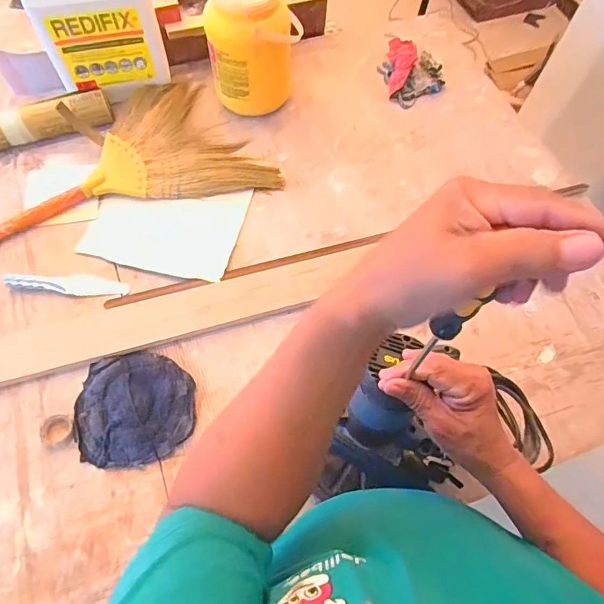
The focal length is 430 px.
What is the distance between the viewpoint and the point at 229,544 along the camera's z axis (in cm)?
27.7

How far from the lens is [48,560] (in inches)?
22.10

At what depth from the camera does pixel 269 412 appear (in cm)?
29.8

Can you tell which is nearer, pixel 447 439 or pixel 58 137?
pixel 447 439

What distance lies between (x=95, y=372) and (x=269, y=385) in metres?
0.484

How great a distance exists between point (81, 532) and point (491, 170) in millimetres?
1001

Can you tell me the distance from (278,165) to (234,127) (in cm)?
14.7

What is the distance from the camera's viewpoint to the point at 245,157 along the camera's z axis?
0.877 meters

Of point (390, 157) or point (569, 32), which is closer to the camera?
point (390, 157)

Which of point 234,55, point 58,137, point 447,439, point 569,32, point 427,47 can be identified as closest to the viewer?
point 447,439

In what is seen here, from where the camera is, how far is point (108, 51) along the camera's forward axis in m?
0.853

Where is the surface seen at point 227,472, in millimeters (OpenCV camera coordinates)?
(-52, 120, 302)

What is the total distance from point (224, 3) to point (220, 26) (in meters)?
0.060

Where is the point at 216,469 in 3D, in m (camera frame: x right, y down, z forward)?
(-0.060, 0.118, 0.302)

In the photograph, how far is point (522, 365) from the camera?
0.703m

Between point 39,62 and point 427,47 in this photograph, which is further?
point 427,47

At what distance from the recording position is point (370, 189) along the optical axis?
2.815 ft

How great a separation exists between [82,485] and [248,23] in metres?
0.796

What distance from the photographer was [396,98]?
971 mm

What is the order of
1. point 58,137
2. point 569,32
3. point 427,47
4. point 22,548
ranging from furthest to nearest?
point 569,32 → point 427,47 → point 58,137 → point 22,548

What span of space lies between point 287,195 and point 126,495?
0.578 m

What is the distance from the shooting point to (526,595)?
272mm

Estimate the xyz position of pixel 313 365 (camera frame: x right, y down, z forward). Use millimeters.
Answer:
(8, 43, 292)
